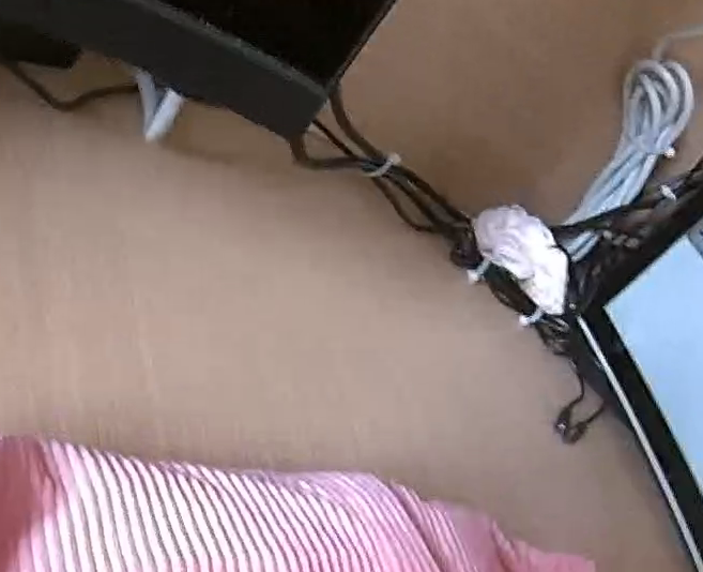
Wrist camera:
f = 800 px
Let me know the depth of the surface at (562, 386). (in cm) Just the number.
50.5
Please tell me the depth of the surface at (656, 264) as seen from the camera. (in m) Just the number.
0.532
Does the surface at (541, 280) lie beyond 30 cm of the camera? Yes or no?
Yes
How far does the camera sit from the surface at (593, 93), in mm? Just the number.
519
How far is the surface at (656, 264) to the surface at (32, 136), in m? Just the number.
0.408
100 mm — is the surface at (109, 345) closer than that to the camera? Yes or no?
No
